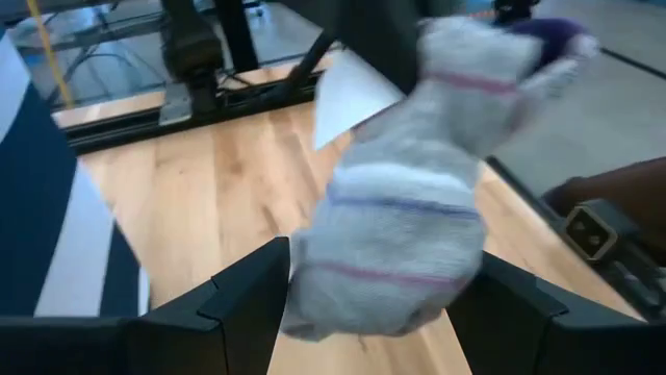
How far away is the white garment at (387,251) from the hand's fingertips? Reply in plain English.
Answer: The gap from the gripper tips to the white garment at (387,251) is around 3.1 cm.
